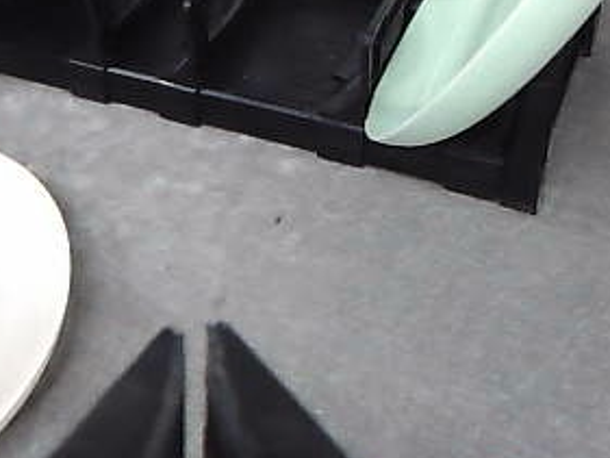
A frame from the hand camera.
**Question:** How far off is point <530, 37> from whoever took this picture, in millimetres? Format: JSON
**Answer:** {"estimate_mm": 338}

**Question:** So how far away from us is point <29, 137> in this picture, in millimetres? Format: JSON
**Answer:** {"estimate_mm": 505}

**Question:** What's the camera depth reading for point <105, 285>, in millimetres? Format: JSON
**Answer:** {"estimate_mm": 444}

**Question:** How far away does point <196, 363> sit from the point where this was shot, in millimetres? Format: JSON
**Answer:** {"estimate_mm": 115}

